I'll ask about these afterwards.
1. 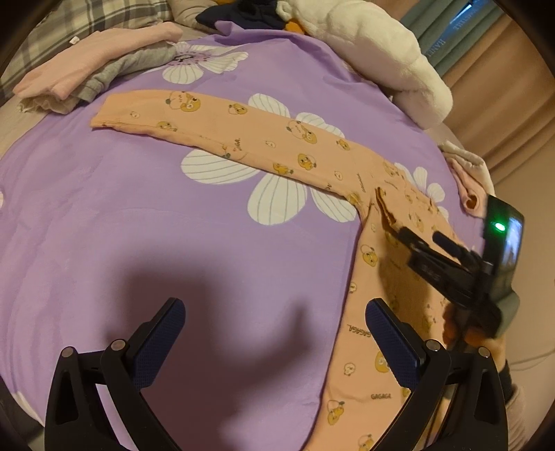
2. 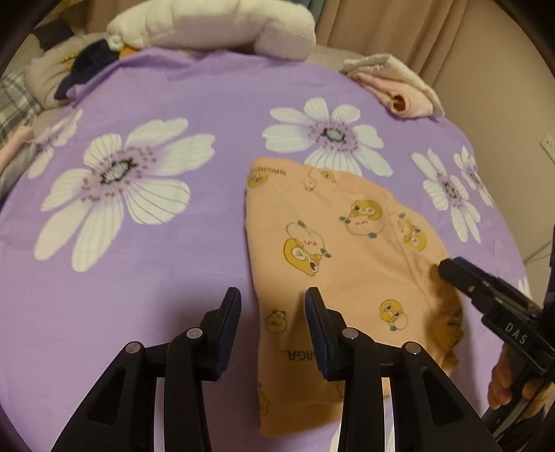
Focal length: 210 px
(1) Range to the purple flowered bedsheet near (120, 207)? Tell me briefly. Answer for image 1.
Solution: 13.9cm.
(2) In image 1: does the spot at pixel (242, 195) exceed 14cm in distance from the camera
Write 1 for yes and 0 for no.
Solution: 1
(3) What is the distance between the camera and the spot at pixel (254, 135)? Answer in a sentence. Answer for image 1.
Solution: It's about 23.3cm away.
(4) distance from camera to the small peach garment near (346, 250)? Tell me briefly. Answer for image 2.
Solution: 17.5cm.
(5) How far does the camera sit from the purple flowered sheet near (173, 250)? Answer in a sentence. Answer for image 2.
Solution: I'd estimate 16.5cm.
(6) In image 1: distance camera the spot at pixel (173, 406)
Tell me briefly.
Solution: About 10.0cm.
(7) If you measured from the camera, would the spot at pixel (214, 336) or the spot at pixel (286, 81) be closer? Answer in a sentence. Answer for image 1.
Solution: The spot at pixel (214, 336) sits closer.
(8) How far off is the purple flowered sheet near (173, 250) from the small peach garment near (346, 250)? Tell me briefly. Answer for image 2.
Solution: 14.6cm
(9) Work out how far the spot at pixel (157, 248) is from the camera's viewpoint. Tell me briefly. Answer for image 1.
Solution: Roughly 14.2cm.
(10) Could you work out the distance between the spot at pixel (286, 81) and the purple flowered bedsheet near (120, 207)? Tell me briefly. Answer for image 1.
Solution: Just about 35.2cm.
